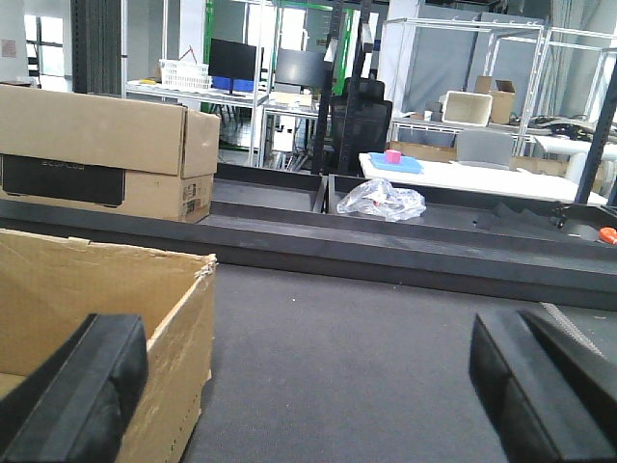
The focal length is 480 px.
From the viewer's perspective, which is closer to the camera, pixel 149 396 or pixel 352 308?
pixel 149 396

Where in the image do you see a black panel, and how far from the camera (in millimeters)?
[64,180], 921 millimeters

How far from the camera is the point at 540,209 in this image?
6.224 ft

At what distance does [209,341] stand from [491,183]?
1.927 meters

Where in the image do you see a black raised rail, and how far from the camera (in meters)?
(386, 253), 0.902 meters

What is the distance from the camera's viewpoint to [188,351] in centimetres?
42.6

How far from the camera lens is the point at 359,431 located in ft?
1.796

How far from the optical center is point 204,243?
0.912 metres

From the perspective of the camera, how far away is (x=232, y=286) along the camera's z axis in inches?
33.24

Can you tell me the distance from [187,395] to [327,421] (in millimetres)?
189

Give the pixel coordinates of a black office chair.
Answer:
(362, 120)

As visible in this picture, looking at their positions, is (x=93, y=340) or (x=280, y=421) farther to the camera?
(x=280, y=421)

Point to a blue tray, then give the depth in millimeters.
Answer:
(409, 167), 2292 millimeters

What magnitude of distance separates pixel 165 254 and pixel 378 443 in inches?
12.32

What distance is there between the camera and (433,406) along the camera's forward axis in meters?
0.602

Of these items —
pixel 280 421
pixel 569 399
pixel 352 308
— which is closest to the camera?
pixel 569 399

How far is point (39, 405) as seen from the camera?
76mm

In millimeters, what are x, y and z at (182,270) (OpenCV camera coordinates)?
(-129, 57, 494)

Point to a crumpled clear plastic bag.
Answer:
[381, 202]

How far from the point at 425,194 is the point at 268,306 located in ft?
4.113

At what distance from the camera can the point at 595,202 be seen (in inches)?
81.83

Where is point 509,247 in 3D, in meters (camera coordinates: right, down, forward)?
(0.488, 0.077, 1.164)
